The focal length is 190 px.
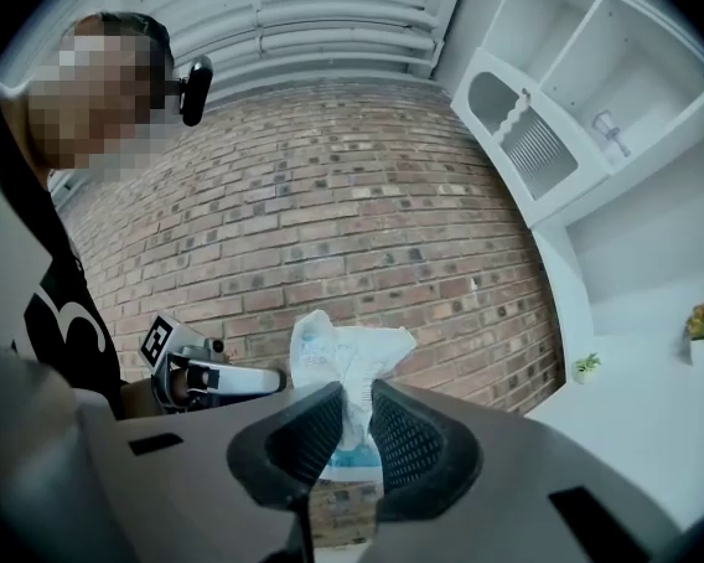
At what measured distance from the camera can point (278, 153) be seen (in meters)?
0.61

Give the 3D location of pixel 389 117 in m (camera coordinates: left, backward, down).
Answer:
(-0.172, -0.718, -0.777)

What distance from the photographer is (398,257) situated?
0.53 metres

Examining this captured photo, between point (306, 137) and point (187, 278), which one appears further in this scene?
point (306, 137)

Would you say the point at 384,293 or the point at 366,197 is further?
the point at 366,197

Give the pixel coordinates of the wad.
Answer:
(347, 350)

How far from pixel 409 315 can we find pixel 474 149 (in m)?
0.89

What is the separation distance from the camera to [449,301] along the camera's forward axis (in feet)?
1.65

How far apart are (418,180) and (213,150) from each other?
85.9cm

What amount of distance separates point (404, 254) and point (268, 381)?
18.61 inches

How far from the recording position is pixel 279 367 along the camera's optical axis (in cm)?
43.4

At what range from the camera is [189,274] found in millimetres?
479

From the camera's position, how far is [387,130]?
684 mm

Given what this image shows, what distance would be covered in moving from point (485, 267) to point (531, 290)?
0.24 metres

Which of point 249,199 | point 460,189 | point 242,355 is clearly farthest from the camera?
point 460,189

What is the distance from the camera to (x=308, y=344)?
11.9cm

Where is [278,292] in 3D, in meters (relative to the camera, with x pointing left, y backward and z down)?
(0.198, -0.484, 0.027)

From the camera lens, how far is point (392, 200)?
581 millimetres
